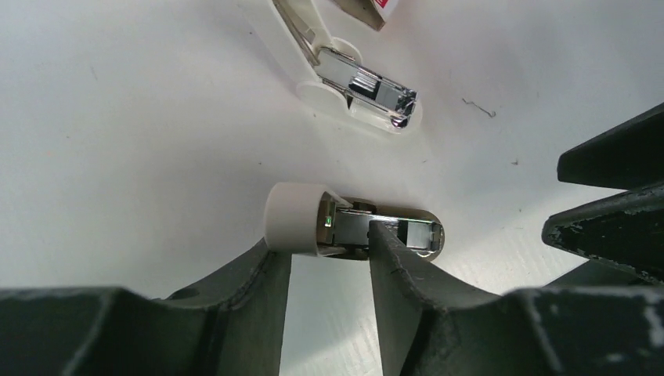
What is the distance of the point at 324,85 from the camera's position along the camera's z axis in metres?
0.154

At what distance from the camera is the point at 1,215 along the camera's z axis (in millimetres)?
145

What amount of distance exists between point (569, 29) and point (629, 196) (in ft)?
0.520

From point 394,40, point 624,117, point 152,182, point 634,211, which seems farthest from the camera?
point 624,117

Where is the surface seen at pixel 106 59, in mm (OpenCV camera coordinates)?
(-110, -63, 161)

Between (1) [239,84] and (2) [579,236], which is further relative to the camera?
(1) [239,84]

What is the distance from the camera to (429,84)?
0.190 meters

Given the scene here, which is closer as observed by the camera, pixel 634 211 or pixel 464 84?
pixel 634 211

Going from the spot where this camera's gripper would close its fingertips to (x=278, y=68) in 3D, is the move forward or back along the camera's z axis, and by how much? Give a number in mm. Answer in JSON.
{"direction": "forward", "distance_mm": 26}

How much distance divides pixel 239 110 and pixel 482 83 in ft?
0.454

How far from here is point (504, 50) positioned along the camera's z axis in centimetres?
20.2

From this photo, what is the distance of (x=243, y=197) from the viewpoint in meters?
0.164

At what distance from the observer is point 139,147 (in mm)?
159

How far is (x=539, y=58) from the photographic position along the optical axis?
20.6 centimetres

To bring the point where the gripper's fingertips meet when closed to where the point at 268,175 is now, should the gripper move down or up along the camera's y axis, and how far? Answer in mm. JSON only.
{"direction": "up", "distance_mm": 25}

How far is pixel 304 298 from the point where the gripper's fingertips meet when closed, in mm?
40

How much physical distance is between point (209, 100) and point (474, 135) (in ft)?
0.473

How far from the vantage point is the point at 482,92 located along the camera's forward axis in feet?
0.641

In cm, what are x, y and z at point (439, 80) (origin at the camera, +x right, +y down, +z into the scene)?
(6.0, -6.3, 19.1)

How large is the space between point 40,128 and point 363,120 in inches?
5.92

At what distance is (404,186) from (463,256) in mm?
50

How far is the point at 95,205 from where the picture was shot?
0.152m

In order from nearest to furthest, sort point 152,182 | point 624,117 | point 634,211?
1. point 634,211
2. point 152,182
3. point 624,117

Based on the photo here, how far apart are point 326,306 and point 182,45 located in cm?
14.8

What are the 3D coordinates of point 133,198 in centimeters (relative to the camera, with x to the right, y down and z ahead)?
(-9.3, 0.4, 15.5)

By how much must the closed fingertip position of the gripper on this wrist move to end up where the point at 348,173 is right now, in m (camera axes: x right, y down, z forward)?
(0.009, -0.026, 0.025)

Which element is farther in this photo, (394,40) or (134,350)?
(394,40)
